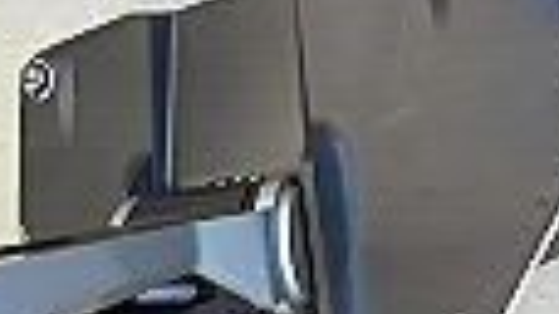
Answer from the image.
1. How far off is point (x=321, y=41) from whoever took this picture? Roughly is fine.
It's roughly 45 centimeters from the lens.
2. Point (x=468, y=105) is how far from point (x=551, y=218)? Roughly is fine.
That's roughly 11 centimeters.
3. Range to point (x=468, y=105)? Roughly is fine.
Its depth is about 39 centimeters.
